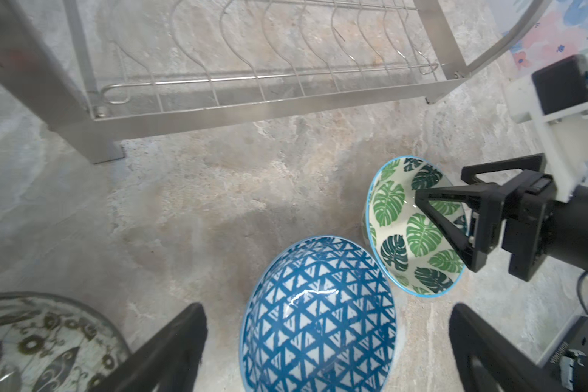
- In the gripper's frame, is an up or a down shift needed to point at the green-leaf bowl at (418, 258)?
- down
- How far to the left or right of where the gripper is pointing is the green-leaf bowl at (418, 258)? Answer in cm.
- right 9.6 centimeters
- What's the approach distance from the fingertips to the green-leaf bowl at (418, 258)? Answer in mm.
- about 140 millimeters
